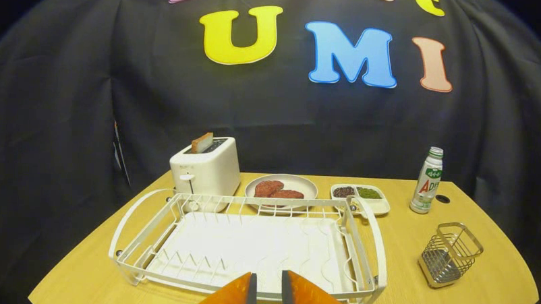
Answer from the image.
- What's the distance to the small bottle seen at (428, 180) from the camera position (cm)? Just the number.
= 45.9
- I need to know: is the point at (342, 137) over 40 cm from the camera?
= Yes
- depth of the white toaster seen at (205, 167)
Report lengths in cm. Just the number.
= 48.2
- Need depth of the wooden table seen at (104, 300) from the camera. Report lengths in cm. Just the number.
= 21.2
